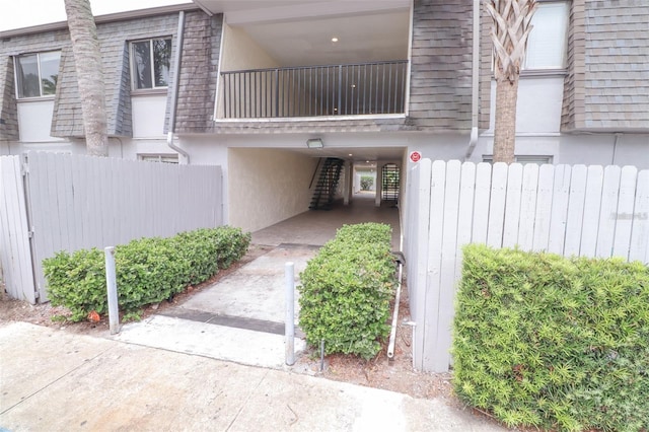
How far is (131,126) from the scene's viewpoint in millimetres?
8758

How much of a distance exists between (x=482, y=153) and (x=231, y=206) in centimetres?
604

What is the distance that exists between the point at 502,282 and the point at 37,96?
42.7 feet

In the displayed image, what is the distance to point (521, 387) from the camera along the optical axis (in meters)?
2.25

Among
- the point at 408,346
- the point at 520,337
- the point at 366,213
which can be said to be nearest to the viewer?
the point at 520,337

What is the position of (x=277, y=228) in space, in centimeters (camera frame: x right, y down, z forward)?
(-154, 41, 1042)

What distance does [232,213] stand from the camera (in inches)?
331

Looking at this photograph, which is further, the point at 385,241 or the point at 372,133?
the point at 372,133

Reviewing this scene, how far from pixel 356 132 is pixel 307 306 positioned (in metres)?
4.69

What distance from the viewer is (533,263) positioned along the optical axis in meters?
2.26

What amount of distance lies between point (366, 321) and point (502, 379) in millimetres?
1136

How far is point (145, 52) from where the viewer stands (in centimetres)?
854

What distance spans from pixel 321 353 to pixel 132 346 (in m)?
2.01

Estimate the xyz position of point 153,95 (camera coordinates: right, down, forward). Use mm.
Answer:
(-4592, -3230, 8570)

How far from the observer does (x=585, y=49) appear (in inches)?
235

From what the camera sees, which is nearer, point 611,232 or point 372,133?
point 611,232

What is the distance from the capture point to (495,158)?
461 centimetres

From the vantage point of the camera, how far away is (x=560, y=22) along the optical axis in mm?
6328

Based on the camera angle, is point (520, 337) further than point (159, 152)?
No

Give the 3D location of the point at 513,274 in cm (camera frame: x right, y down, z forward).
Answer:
(133, 41, 223)

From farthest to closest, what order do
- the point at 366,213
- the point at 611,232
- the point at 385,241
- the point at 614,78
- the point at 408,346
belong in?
the point at 366,213, the point at 614,78, the point at 385,241, the point at 408,346, the point at 611,232

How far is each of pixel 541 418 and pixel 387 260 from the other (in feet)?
6.76

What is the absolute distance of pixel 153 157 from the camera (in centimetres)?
898
